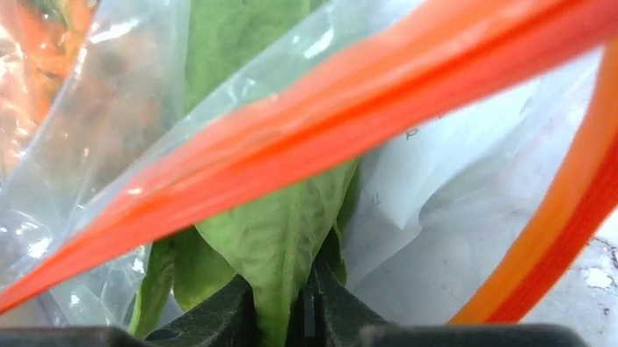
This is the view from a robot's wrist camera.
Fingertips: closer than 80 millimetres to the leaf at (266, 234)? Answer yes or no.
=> yes
